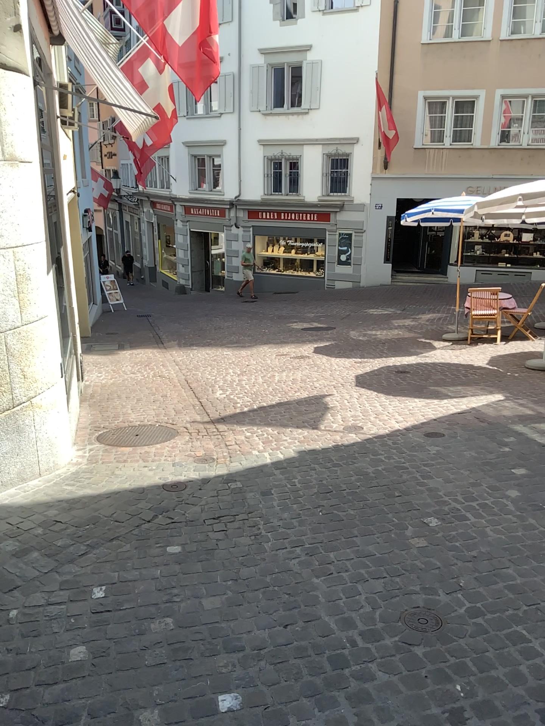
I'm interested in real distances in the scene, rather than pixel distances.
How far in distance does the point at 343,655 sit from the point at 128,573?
3.93ft

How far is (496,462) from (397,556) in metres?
1.59

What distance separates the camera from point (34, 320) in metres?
4.04

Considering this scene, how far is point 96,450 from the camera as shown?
15.3ft

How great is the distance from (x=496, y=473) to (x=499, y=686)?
2150 millimetres

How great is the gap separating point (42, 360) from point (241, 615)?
2.38 metres

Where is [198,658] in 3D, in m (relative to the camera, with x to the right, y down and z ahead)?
(-0.30, 1.19, 2.42)

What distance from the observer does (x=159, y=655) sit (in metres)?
2.44

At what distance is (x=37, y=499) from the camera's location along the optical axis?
380 cm

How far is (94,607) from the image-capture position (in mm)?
2764

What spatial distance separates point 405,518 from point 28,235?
2922mm

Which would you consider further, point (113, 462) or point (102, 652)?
point (113, 462)

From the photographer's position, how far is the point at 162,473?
436 cm

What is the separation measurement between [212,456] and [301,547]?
1.58 m

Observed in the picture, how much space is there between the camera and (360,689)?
2.22 metres

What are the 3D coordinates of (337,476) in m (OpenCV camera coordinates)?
(0.45, 0.81, 4.25)

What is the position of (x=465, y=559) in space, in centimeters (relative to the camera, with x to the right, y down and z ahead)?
(98, 101, 309)

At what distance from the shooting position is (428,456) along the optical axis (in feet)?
14.9

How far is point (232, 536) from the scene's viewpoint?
11.3ft
